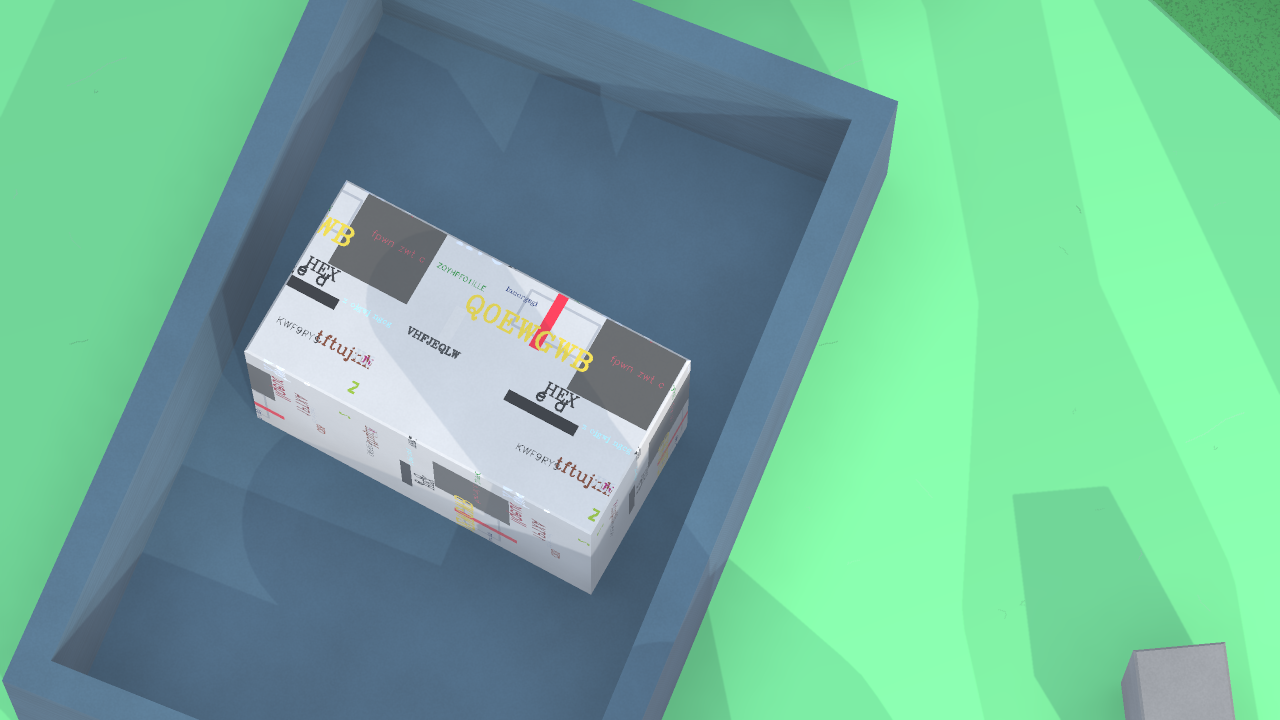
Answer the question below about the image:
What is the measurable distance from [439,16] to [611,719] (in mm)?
279

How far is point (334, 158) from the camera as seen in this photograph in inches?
76.02

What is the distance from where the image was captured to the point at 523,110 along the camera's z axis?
76.26 inches

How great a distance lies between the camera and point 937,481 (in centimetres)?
190.1

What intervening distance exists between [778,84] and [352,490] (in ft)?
0.67

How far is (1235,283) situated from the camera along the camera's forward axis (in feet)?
6.31

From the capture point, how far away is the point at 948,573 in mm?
1891

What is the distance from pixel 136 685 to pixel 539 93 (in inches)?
10.06

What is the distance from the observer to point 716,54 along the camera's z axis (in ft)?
6.13

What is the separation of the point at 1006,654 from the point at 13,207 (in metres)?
0.38

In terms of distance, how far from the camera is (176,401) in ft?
6.05

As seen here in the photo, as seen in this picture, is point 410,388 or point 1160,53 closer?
point 410,388

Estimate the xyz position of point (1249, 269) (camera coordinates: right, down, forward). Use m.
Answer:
(0.214, -0.032, 1.925)

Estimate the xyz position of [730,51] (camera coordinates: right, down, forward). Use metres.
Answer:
(0.031, -0.105, 1.867)

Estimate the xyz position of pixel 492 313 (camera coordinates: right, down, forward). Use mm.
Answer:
(-49, -16, 1832)

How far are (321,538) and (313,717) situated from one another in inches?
2.50

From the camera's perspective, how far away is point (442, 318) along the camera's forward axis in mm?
1832

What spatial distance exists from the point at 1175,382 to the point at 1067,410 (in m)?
0.04

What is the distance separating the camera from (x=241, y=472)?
1.90 metres
